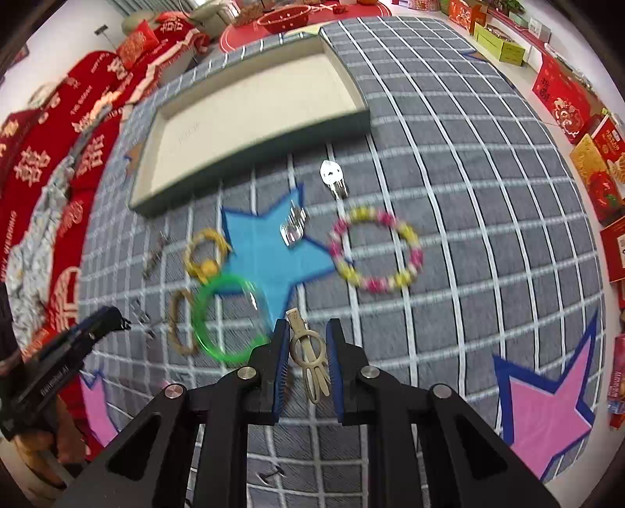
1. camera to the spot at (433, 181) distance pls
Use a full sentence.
The range from the camera to the spot at (433, 181) is 17.3cm.
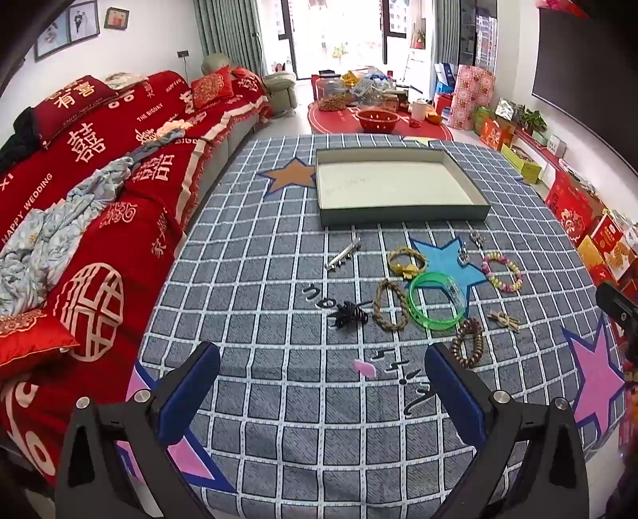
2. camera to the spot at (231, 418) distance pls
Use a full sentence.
The range from the camera to the spot at (231, 418) is 20.6cm.
